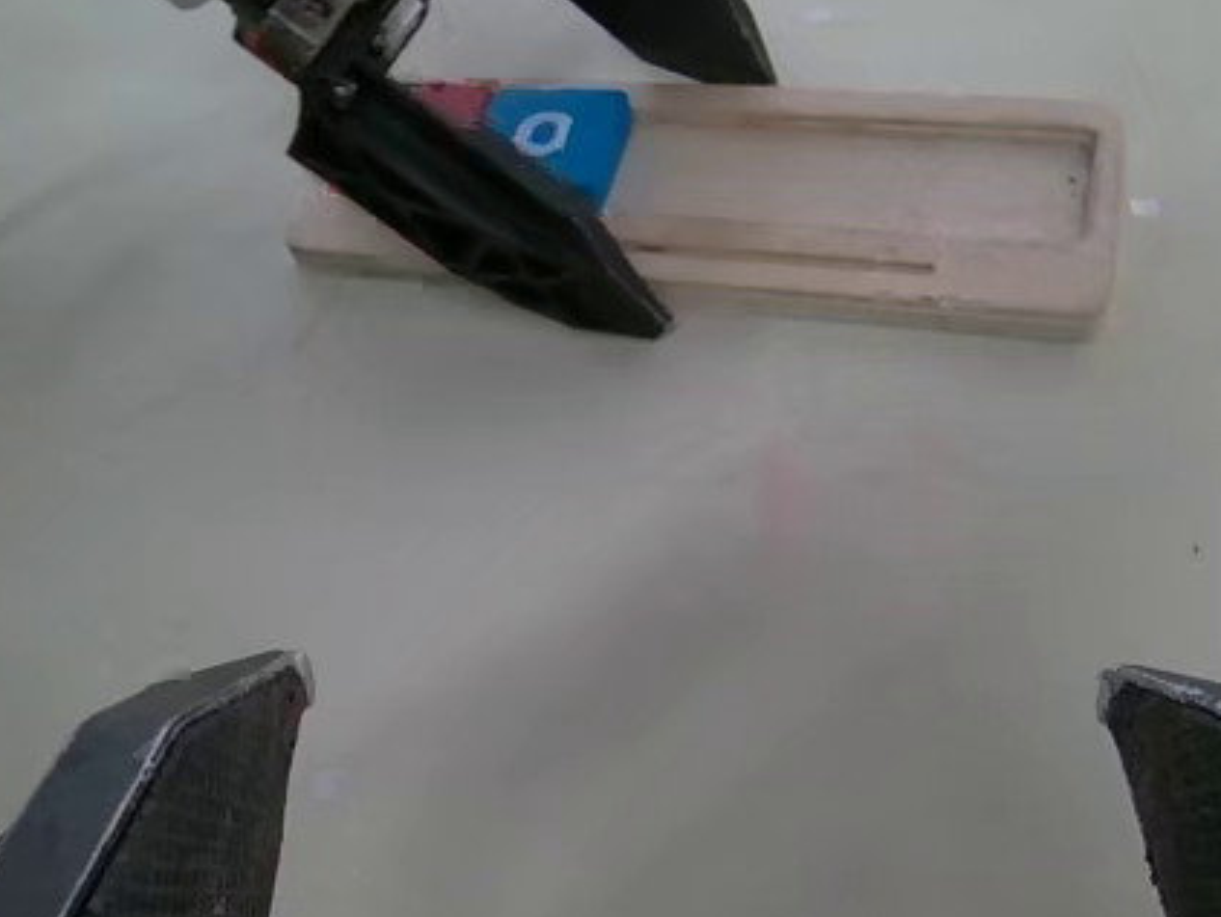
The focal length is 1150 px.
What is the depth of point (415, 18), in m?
0.225
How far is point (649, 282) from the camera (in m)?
0.224
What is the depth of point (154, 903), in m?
0.069
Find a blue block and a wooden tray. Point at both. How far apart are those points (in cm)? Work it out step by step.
Blue block: pixel (571, 128), depth ≈ 24.0 cm
Wooden tray: pixel (930, 212), depth ≈ 22.5 cm
Offset in the image plane ≈ 7.4 cm
Depth offset = 24.0 − 22.5 = 1.5 cm
Total distance = √(offset in the image plane² + depth offset²) = √(7.4² + 1.5²) = 7.6 cm
